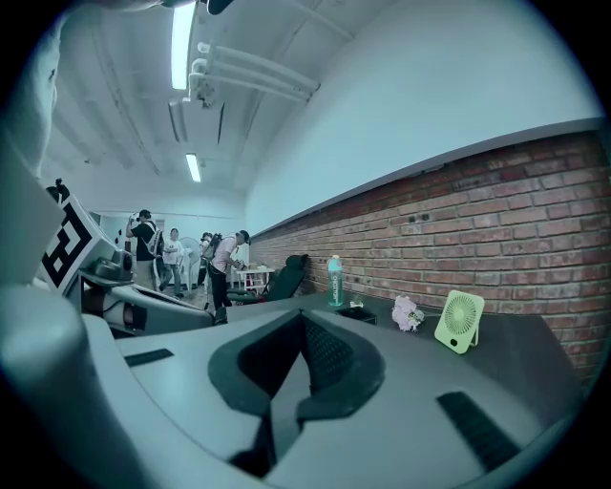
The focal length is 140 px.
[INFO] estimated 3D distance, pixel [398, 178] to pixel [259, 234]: 10 ft
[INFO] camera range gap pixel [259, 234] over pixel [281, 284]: 5 ft
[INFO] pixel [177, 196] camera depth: 11 ft
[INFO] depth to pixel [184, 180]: 12 ft
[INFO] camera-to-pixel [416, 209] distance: 2 ft
